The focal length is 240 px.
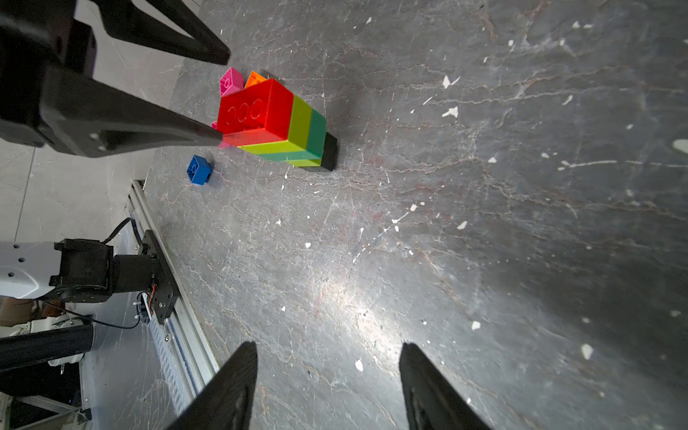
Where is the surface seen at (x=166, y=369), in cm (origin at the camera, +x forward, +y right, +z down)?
(39.9, -27.5, 23.8)

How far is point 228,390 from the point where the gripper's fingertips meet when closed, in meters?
0.040

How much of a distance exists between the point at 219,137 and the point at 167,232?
406mm

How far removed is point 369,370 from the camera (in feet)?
0.648

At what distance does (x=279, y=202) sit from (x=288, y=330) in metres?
0.133

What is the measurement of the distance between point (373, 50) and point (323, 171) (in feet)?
0.387

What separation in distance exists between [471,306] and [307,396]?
0.171 metres

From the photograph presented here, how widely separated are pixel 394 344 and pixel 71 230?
817 millimetres

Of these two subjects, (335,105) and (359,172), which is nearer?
(359,172)

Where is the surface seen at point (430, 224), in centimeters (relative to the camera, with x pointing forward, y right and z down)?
(18.3, 7.5, 0.6)

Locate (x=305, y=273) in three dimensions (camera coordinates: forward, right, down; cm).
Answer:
(25.0, -2.8, 5.7)

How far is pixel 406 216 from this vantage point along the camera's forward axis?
0.195 metres

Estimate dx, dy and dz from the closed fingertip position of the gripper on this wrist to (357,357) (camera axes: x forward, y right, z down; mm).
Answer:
(110, 21, 62)

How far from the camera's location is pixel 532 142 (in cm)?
15.2

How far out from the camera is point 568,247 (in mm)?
137

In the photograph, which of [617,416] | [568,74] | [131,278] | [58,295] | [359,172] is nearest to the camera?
[617,416]

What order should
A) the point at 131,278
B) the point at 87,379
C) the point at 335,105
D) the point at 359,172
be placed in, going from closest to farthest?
the point at 359,172
the point at 335,105
the point at 131,278
the point at 87,379

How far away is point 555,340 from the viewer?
136 mm

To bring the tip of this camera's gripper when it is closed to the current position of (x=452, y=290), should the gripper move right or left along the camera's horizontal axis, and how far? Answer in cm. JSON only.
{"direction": "right", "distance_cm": 8.4}

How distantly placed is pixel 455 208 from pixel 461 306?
0.210ft

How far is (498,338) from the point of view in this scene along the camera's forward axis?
151mm

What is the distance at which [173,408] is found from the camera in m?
0.369

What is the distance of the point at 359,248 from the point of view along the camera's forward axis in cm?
21.6

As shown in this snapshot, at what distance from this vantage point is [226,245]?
0.344 meters

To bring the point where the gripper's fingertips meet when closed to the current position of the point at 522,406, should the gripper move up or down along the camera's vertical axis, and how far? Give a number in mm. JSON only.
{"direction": "down", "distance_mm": 54}

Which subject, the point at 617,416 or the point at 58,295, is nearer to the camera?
the point at 617,416

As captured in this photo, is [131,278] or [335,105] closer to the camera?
[335,105]
